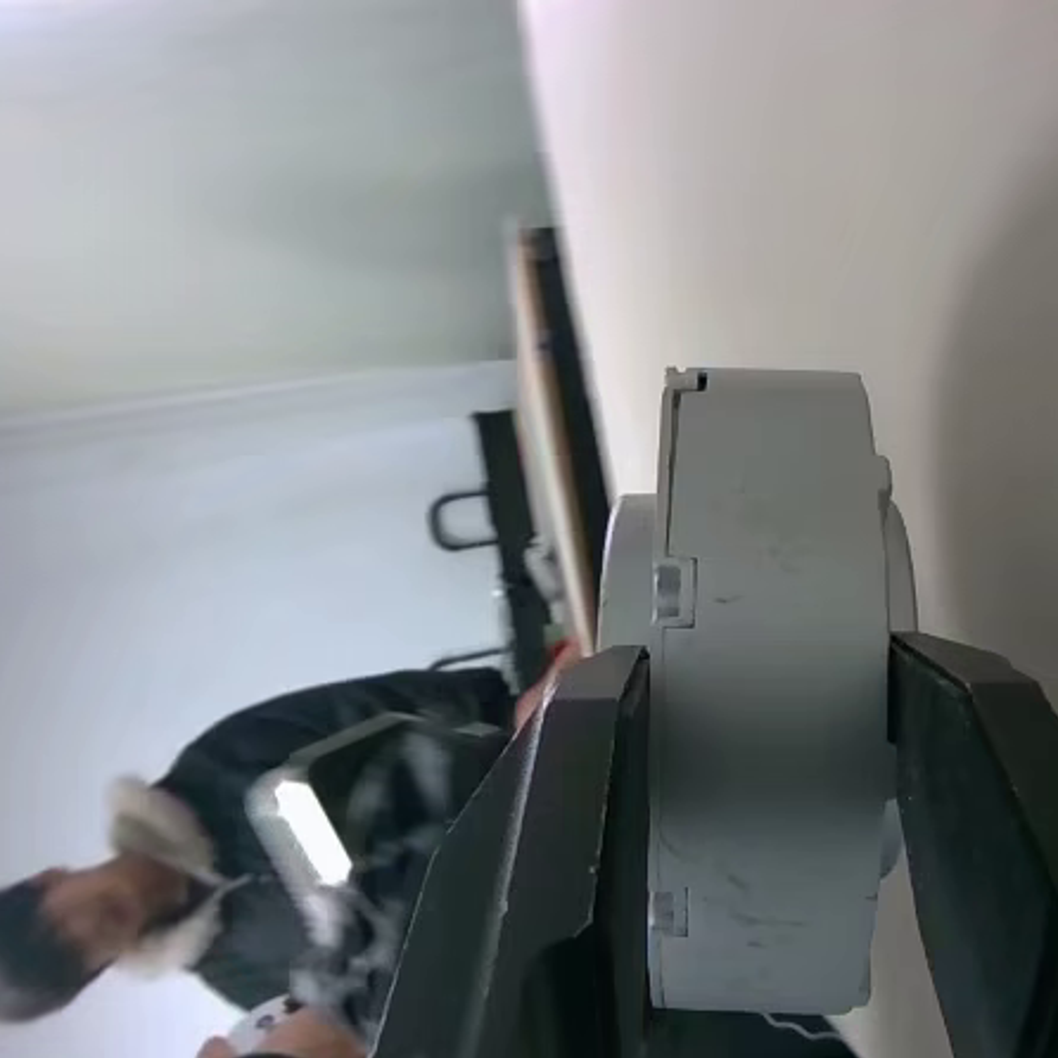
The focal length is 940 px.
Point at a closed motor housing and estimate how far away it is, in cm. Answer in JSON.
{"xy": [765, 691], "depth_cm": 9.3}
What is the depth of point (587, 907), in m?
0.061
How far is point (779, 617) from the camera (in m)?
0.094
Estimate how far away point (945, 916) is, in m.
0.080
